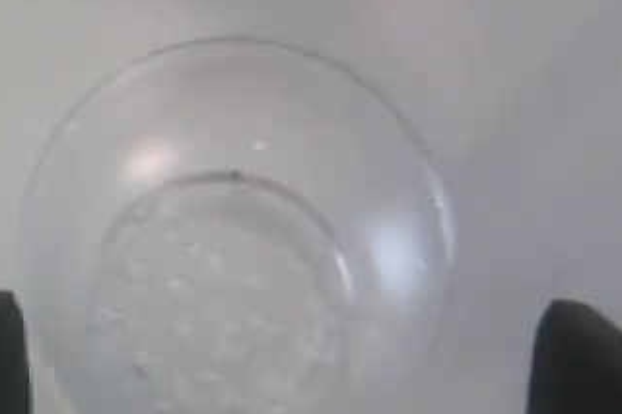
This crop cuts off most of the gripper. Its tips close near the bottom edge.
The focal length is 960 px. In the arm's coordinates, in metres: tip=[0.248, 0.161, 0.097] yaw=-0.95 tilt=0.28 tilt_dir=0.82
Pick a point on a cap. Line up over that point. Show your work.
Cap: pixel (240, 255)
Spot straight below the gripper: (292, 259)
Offset right in the picture ≈ -0.012 m
Offset up in the picture ≈ 0.001 m
Picture right, in the arm's axes = (cos(yaw), sin(yaw)) = (cos(-0.95), sin(-0.95)) = (0.582, -0.813)
Picture up, in the arm's axes = (-sin(yaw), cos(yaw)) = (0.813, 0.582)
Move = offset right × picture right + offset up × picture up = -0.012 × (0.582, -0.813) + 0.001 × (0.813, 0.582) = (-0.006, 0.010) m
Target = tip + move = (0.248, 0.161) + (-0.006, 0.010) = (0.242, 0.171) m
Length of the move = √((-0.006)² + 0.010²) = 0.012 m
Lined up before the move (within 0.02 m)? 0.012 < 0.02, so yes
